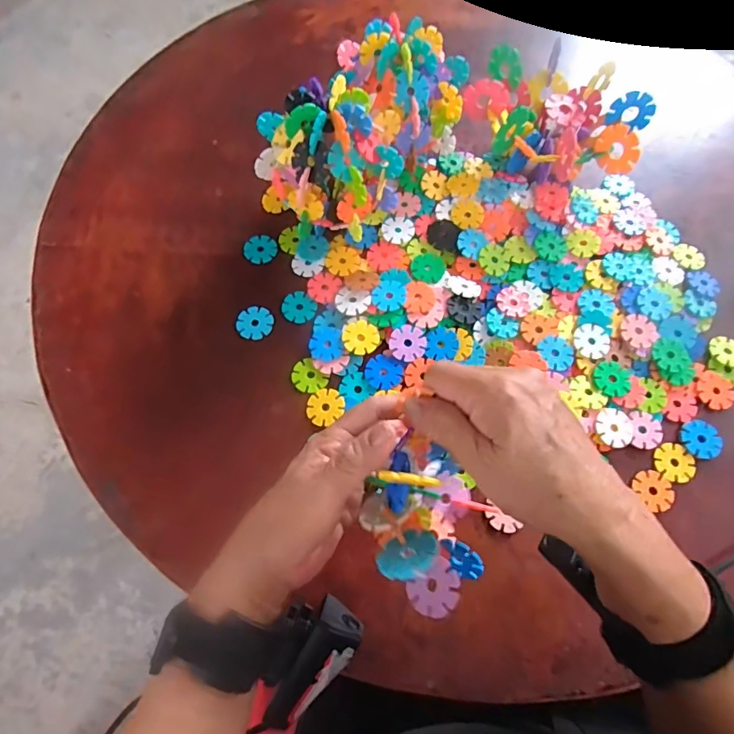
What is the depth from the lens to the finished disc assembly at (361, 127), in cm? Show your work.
Opposite edges: (266, 209), (444, 51)
Physical size across the line of sight ≈ 21.3 cm
Size in the image = sqrt((444 - 266)^2 + (209 - 51)^2) = 238 px
Focal length ≈ 490 px
Distance from the camera = focal length * physical size / size in the image = 490 * 21.3 / 238 = 43.9 cm
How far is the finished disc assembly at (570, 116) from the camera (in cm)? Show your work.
Opposite edges: (463, 109), (656, 109)
Physical size across the line of sight ≈ 19.3 cm
Size in the image = 656 - 463 = 193 px
Distance from the camera = focal length * physical size / size in the image = 490 * 19.3 / 193 = 49.0 cm
